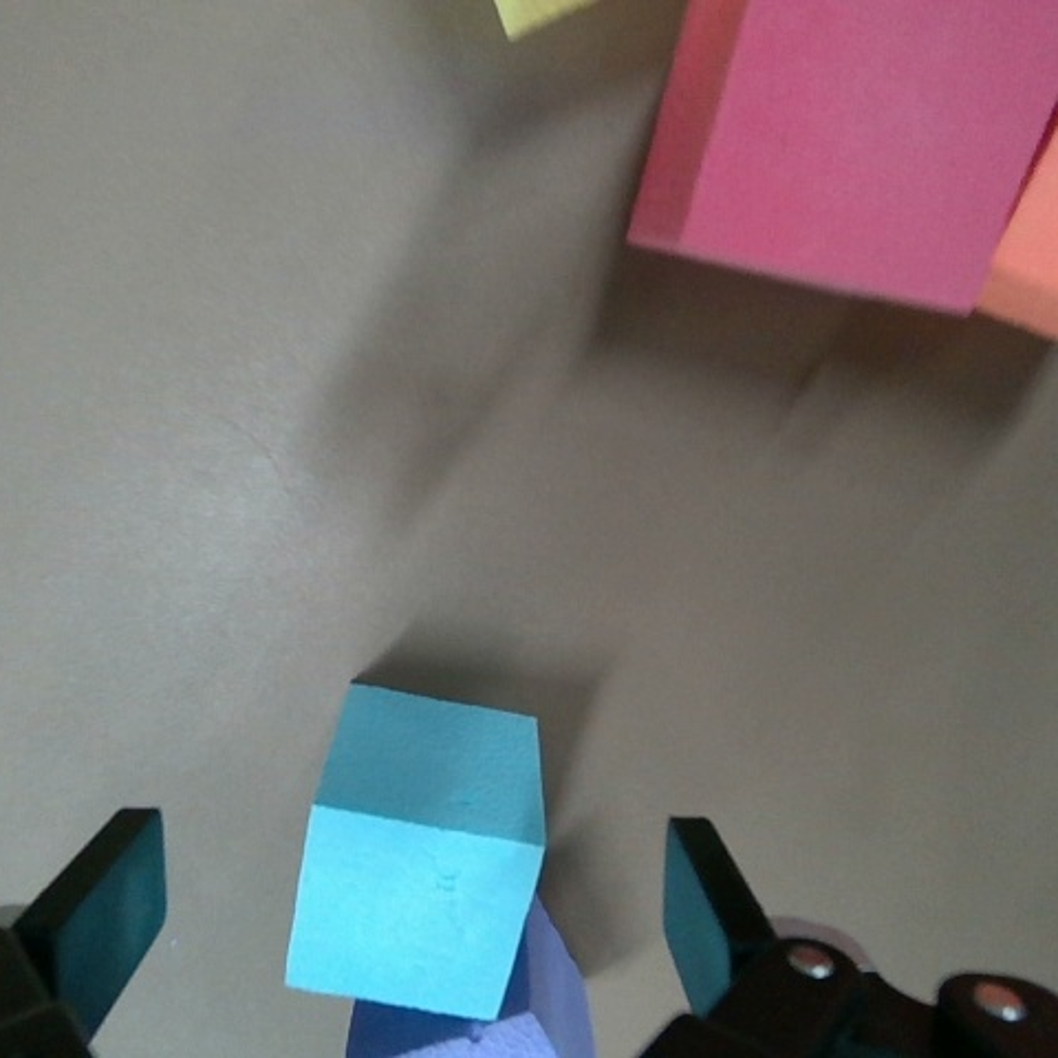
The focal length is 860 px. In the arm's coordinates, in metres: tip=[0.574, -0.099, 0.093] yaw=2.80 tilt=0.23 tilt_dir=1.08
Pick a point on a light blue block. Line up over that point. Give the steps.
Light blue block: at (426, 832)
Spot straight below the gripper: (445, 645)
Offset right in the image ≈ -0.002 m
Offset up in the image ≈ -0.022 m
Image right, in the arm's axes = (cos(yaw), sin(yaw)) = (cos(2.80), sin(2.80)) = (-0.942, 0.335)
Image up, in the arm's axes = (-sin(yaw), cos(yaw)) = (-0.335, -0.942)
Move = offset right × image right + offset up × image up = -0.002 × (-0.942, 0.335) + (-0.022) × (-0.335, -0.942) = (0.009, 0.020) m
Goal = tip + move = (0.574, -0.099) + (0.009, 0.020) = (0.583, -0.079) m
Distance to move = √(0.009² + 0.020²) = 0.022 m
Already lined up (within 0.02 m)? 0.022 ≥ 0.02, so no
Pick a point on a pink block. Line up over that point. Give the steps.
Pink block: at (847, 144)
Spot straight below the gripper: (445, 645)
Offset right in the image ≈ 0.081 m
Offset up in the image ≈ 0.128 m
Image right, in the arm's axes = (cos(yaw), sin(yaw)) = (cos(2.80), sin(2.80)) = (-0.942, 0.335)
Image up, in the arm's axes = (-sin(yaw), cos(yaw)) = (-0.335, -0.942)
Move = offset right × image right + offset up × image up = 0.081 × (-0.942, 0.335) + 0.128 × (-0.335, -0.942) = (-0.119, -0.093) m
Goal = tip + move = (0.574, -0.099) + (-0.119, -0.093) = (0.455, -0.192) m
Distance to move = √((-0.119)² + (-0.093)²) = 0.151 m
Already lined up (within 0.02 m)? 0.151 ≥ 0.02, so no
